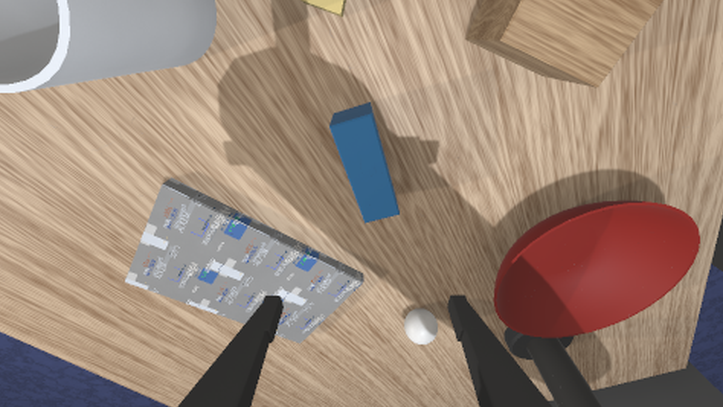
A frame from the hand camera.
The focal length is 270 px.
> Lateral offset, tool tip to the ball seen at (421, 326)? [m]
About 0.066 m to the right.
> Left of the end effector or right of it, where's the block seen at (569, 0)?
Right, as far as I can tell.
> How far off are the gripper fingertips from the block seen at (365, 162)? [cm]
Around 10.4 cm to the block seen at (365, 162).
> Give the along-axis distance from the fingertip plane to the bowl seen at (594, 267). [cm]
Something like 13.6 cm.
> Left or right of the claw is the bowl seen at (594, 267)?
The bowl seen at (594, 267)? right.
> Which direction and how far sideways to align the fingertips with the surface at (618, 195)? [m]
0.257 m to the right or so.
